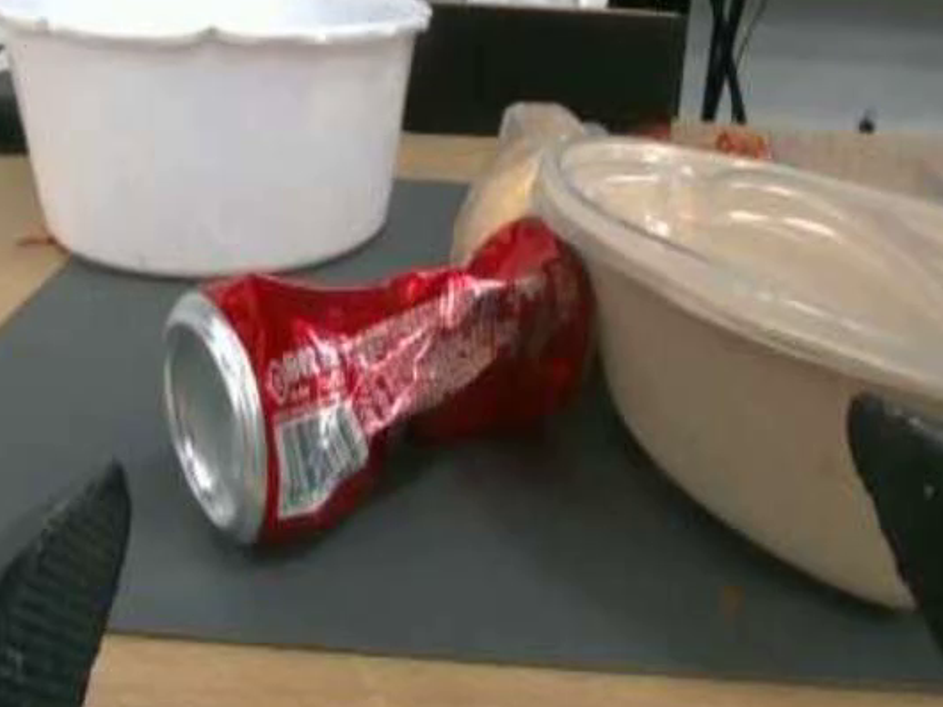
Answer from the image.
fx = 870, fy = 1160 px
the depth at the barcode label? around 9.5 inches
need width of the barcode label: around 1.1 inches
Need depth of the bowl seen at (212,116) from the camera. around 15.0 inches
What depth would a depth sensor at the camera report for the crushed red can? around 9.3 inches
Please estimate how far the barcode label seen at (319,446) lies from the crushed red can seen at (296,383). around 0.6 inches
